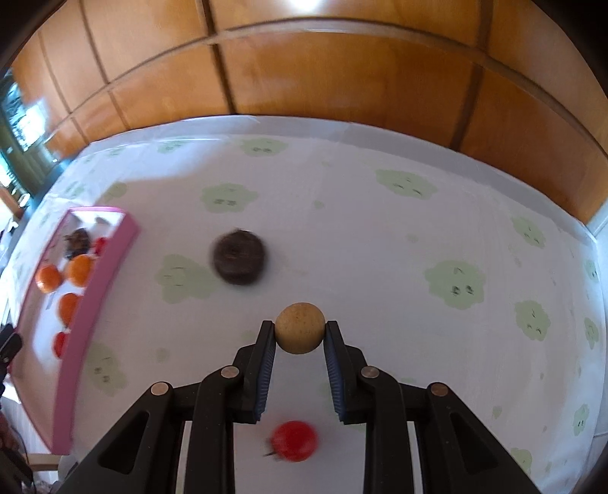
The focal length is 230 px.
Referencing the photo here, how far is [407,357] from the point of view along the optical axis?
145mm

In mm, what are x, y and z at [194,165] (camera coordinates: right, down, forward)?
(-138, -132, 267)

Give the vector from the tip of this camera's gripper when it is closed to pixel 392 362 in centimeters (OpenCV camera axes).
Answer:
(6.4, 3.2, 1.5)

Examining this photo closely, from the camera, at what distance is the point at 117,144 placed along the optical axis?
376 mm

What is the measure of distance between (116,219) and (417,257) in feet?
1.07

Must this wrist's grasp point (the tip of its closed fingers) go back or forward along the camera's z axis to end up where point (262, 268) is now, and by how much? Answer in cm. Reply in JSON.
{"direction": "forward", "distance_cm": 5.9}

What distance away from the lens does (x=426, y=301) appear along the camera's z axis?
0.16 m

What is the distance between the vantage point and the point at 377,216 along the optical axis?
204 mm

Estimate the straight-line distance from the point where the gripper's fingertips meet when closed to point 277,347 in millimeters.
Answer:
38

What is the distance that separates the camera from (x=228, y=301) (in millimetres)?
176

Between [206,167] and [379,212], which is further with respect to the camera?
[206,167]

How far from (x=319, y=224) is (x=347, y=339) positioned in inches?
4.01

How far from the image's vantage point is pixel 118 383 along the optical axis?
140mm

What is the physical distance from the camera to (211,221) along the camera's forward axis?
21.7cm

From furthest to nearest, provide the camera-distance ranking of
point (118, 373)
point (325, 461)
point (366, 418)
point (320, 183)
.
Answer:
point (320, 183) → point (118, 373) → point (325, 461) → point (366, 418)

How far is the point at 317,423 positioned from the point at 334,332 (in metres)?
0.08

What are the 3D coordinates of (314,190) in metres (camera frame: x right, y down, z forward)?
(0.015, -0.074, 0.224)

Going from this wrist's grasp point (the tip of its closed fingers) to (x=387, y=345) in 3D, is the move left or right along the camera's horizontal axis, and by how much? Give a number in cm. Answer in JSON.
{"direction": "right", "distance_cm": 6.1}

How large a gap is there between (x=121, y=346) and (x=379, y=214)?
0.27 meters

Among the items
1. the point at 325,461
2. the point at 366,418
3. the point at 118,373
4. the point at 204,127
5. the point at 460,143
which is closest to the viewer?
the point at 366,418

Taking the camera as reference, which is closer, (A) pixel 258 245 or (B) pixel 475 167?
(A) pixel 258 245

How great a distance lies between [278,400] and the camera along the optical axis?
0.452ft

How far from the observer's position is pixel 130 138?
0.37m

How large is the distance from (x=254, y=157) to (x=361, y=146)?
0.13 m

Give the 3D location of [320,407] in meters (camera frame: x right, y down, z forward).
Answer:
(0.014, 0.094, 0.134)

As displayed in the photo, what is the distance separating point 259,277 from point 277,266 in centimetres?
1.7

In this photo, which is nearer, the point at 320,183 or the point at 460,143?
the point at 320,183
